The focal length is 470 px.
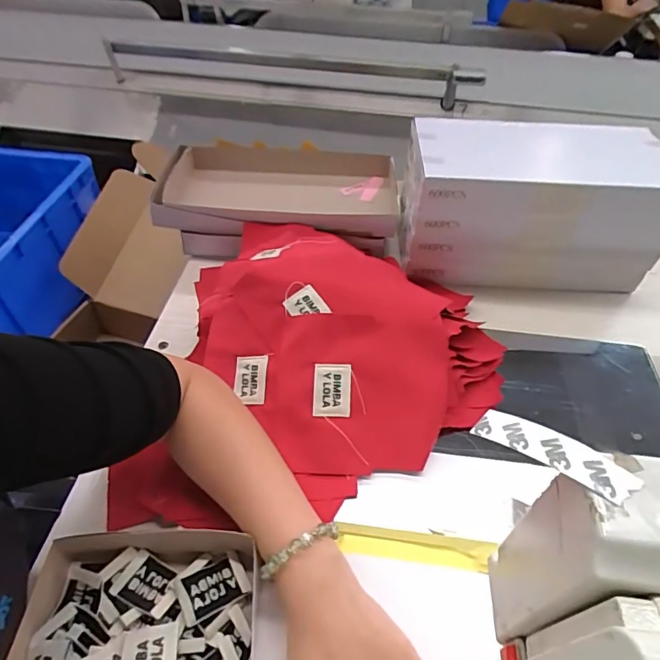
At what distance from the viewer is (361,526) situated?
15.42 inches

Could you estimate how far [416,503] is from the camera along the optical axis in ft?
1.333

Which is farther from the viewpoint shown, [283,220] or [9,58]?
[9,58]

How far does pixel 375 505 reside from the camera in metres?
0.404

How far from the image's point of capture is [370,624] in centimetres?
31.4

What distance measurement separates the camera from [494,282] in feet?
2.022

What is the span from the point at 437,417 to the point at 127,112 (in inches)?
41.09

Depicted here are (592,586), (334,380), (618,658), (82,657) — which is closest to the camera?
(618,658)

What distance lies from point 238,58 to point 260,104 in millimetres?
113

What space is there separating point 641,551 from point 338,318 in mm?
334

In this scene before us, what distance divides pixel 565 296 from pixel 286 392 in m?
0.405

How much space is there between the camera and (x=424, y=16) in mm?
1286

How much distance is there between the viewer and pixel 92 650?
0.317 m

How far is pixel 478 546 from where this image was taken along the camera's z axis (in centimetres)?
38.1

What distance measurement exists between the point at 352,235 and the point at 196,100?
683 mm

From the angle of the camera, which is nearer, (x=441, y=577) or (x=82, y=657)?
(x=82, y=657)

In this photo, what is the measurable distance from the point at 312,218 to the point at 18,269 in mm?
504

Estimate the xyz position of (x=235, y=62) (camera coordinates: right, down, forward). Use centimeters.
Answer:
(-21.3, -60.8, 105.5)

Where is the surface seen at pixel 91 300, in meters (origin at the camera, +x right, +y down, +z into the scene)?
(-0.414, -0.052, 0.806)

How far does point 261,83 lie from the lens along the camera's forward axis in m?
1.081

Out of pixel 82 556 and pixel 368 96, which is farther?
pixel 368 96

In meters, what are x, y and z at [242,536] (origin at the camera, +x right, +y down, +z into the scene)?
(-0.066, 0.155, 0.348)

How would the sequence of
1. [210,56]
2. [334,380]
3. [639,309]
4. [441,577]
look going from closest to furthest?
[441,577]
[334,380]
[639,309]
[210,56]
